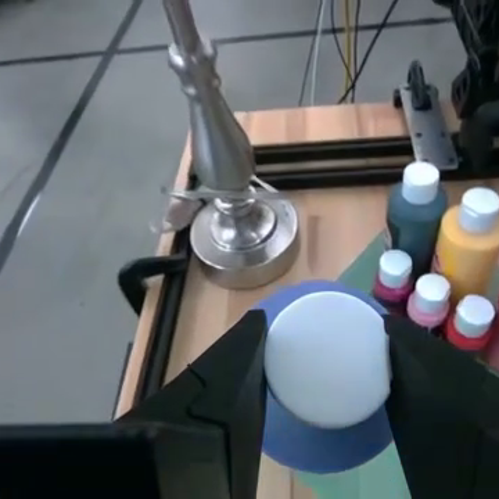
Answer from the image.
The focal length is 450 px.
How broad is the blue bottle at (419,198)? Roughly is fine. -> Approx. 44 millimetres.
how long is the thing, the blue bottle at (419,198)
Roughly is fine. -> Approx. 75 millimetres.
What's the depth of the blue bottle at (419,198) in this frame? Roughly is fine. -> Approx. 357 millimetres.
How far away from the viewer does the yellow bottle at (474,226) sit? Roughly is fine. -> Approx. 331 millimetres.
